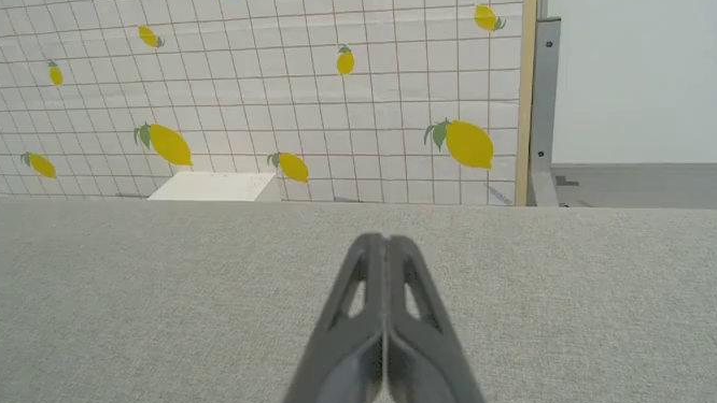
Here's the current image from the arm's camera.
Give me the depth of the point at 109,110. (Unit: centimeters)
105.9 centimetres
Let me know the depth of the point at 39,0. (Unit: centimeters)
96.7 centimetres
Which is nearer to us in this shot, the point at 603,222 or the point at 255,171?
the point at 603,222
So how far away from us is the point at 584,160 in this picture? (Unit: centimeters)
107.3 centimetres
